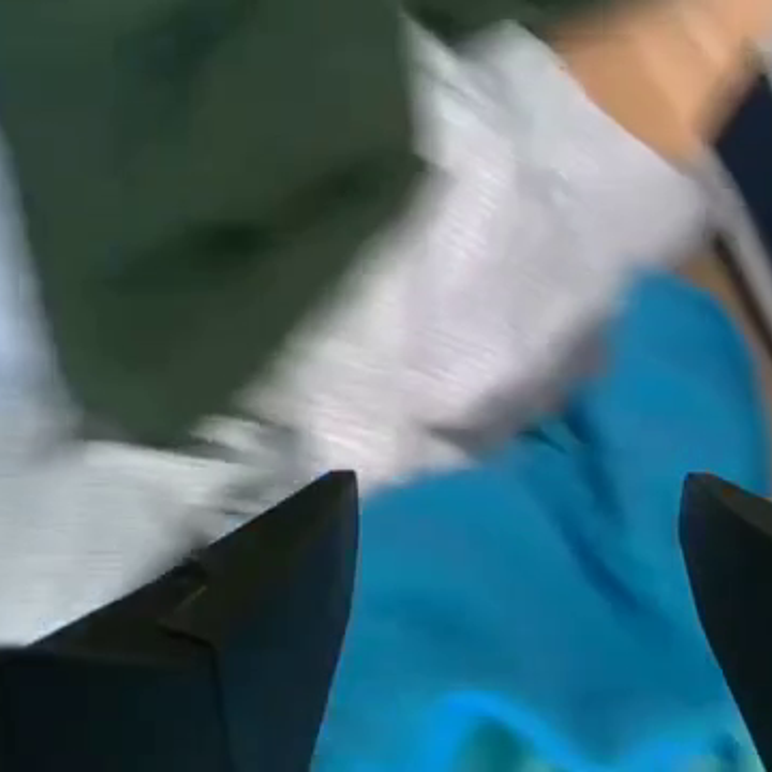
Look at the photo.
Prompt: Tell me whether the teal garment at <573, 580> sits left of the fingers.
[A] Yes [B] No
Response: [B] No

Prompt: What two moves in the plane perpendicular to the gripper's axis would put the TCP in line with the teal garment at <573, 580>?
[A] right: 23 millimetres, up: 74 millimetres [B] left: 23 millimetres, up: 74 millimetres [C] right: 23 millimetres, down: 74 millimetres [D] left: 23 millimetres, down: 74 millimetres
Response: [C] right: 23 millimetres, down: 74 millimetres

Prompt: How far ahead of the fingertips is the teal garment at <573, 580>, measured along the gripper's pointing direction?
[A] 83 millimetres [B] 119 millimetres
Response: [A] 83 millimetres

